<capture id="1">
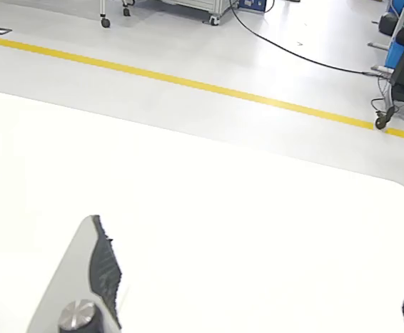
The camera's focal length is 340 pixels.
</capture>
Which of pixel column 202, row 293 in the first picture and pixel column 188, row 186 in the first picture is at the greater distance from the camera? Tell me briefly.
Pixel column 188, row 186 in the first picture is the farther one.

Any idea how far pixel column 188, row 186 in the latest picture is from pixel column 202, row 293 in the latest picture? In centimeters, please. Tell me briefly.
roughly 14.7 cm

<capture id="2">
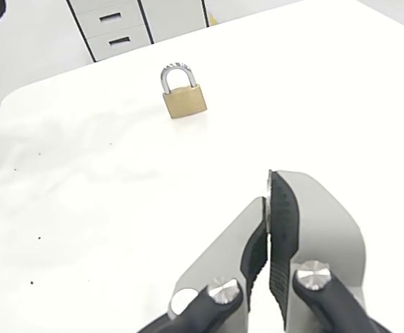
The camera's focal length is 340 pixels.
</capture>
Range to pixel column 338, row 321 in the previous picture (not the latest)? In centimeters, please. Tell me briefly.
Around 29.6 cm.

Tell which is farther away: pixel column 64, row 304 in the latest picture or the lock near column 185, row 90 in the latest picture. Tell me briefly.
The lock near column 185, row 90 in the latest picture sits farther back.

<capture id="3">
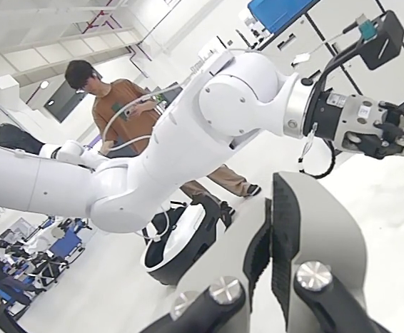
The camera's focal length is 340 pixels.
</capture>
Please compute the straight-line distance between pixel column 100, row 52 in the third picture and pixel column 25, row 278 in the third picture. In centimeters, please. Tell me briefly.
Just about 389.6 cm.

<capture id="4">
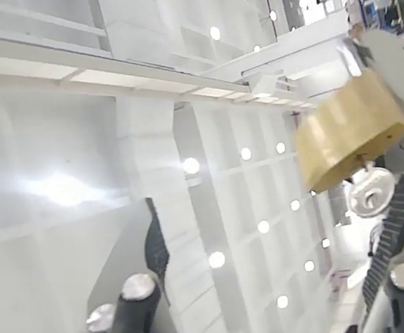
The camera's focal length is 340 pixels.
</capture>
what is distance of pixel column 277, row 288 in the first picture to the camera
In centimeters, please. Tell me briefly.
Estimated at 32.2 cm.

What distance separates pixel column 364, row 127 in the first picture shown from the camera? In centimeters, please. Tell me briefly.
Approximately 198.5 cm.

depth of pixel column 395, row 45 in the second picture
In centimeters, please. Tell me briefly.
43.7 cm, roughly.

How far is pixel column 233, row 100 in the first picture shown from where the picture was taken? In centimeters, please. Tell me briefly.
Close to 211.2 cm.

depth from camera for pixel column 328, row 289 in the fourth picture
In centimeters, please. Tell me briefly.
It's roughly 641.1 cm from the lens.

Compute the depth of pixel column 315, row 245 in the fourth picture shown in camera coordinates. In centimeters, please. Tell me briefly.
I'd say 668.0 cm.

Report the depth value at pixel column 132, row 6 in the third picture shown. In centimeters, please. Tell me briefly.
Roughly 642.2 cm.

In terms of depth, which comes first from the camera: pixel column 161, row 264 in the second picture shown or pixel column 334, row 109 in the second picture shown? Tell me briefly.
I'd say pixel column 161, row 264 in the second picture shown.

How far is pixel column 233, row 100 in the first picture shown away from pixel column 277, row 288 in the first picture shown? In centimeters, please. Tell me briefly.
Estimated: 187.0 cm.

